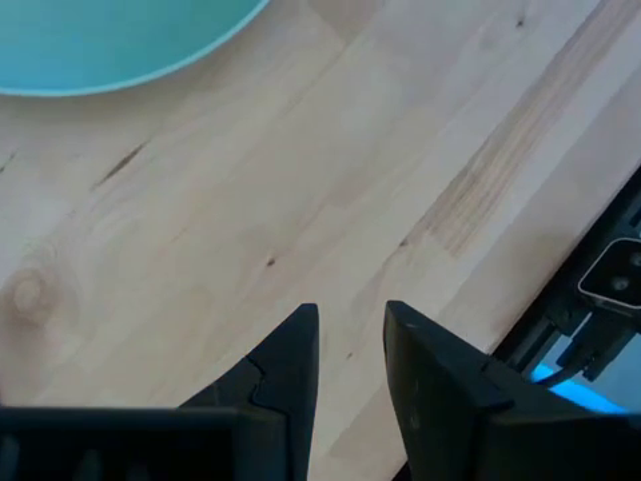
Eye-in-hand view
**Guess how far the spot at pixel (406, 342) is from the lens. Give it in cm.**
~8.3 cm

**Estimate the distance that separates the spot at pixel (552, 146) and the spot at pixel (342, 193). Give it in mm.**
~144 mm

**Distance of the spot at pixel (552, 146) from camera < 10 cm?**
No

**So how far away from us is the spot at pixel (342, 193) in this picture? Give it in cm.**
~24.2 cm

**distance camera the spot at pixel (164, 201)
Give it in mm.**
~214 mm

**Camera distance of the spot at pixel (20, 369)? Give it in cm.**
~20.1 cm

